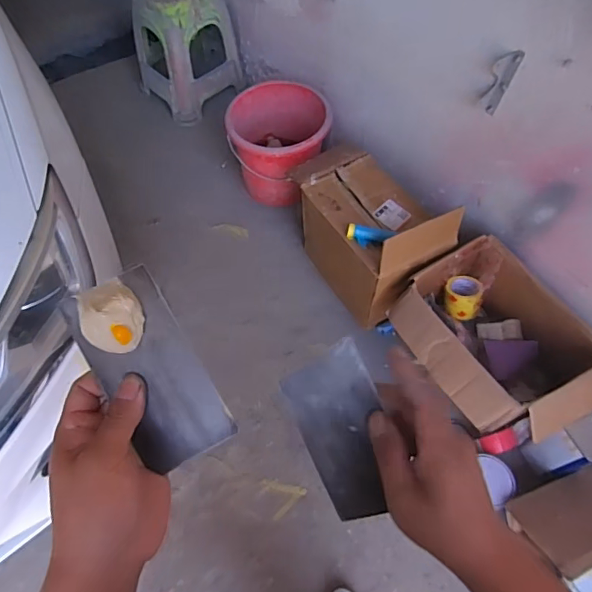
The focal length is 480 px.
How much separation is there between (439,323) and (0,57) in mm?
1210

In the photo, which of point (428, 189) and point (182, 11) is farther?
point (182, 11)

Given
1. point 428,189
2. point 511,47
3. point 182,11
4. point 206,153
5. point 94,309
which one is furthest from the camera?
point 206,153

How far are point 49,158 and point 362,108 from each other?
3.733 ft

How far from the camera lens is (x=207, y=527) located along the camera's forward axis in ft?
4.23

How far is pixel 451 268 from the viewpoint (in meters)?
1.47

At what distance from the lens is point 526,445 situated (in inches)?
56.11

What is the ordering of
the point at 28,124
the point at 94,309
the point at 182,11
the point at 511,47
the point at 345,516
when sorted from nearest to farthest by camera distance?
the point at 94,309 < the point at 345,516 < the point at 28,124 < the point at 511,47 < the point at 182,11

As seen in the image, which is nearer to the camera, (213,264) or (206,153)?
(213,264)

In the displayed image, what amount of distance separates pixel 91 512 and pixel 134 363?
0.302 ft

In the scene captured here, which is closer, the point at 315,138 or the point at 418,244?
the point at 418,244

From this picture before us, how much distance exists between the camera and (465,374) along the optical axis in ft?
4.12

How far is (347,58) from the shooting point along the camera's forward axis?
1643 millimetres

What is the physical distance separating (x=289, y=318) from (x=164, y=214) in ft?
2.13

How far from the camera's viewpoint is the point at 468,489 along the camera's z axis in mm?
336

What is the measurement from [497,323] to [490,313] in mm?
85

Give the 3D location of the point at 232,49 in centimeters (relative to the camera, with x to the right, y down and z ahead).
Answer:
(-30.6, -113.8, 213.0)

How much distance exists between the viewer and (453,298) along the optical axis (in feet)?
4.78

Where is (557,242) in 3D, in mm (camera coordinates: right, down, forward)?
(651, -141, 1301)

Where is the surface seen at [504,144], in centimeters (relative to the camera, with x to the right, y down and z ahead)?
(52.7, -39.7, 129.3)

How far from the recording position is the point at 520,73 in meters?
1.17

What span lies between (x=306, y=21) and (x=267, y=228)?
0.76 m

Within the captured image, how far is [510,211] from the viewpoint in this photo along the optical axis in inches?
54.09
